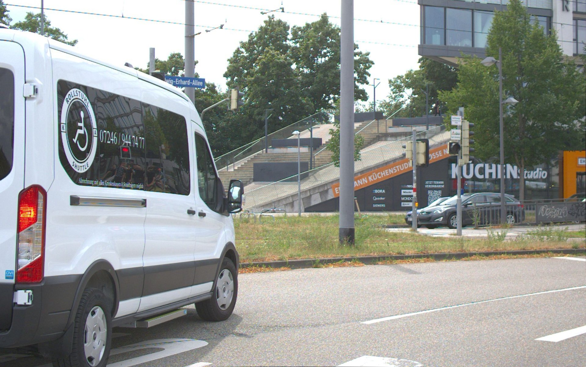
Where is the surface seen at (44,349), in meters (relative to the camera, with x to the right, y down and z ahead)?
(-1.59, 1.08, 6.73)

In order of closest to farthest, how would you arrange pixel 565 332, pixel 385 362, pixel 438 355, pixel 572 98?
pixel 385 362 → pixel 438 355 → pixel 565 332 → pixel 572 98

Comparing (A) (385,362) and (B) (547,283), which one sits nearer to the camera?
(A) (385,362)

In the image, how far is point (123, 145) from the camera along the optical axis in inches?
315

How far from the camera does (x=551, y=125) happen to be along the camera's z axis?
53139 mm

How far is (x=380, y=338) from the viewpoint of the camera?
10.8 m

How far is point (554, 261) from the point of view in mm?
20823

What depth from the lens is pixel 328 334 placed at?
1092 centimetres

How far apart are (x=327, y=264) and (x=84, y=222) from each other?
1085cm

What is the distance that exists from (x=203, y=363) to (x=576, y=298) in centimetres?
725

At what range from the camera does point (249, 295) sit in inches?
553

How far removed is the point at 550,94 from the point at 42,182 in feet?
154

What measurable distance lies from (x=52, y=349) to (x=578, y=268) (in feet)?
46.8

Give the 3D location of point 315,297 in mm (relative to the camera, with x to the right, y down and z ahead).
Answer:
(328, 1558, 13979)

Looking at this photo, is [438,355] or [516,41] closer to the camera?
[438,355]

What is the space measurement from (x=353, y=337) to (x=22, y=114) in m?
5.24

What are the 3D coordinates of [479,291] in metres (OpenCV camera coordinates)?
(2.73, 1.61, 15.12)

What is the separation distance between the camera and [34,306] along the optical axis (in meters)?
6.56

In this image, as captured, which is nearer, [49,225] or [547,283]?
[49,225]

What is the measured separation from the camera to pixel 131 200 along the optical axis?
8214 mm

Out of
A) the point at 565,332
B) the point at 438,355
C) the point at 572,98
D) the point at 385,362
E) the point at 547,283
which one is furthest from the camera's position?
the point at 572,98

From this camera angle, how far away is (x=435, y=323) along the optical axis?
467 inches

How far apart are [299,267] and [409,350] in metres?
7.43
